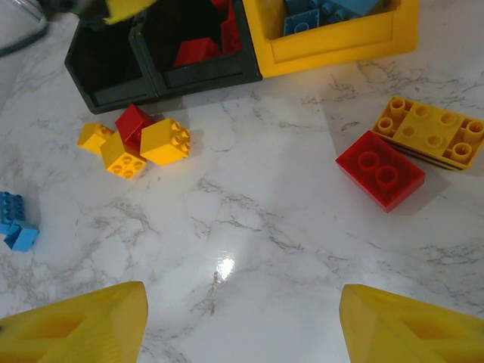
**Would a camera move just long enough to touch the red lego near [382, 172] be too short to touch the yellow brick near [123, 162]?
(A) yes (B) no**
A

**With col = 1 - int(2 * x / width), which index would the yellow bin near [383, 34] get, column 0 or column 1?
(A) column 1 (B) column 0**
B

**Tapping the yellow brick near [123, 162] on its left side as the camera sees it: will that move the yellow brick near [123, 162] away from the yellow lego near [444, 138]?
(A) no (B) yes**
A

**If I push the red lego near [382, 172] from its left side, will it move toward the centre or away from the centre of the photo?
(A) away from the centre (B) toward the centre**
A

**In a depth visualization where nearer surfaces are drawn brighter, which would appear darker, the red lego near [382, 172] or the yellow brick near [123, 162]?
(A) the red lego (B) the yellow brick**
B

**Suppose the image were accidentally flipped horizontally. Would the yellow brick near [123, 162] then show up to the right or left of the red lego near [382, 172]?
(A) right (B) left**
A

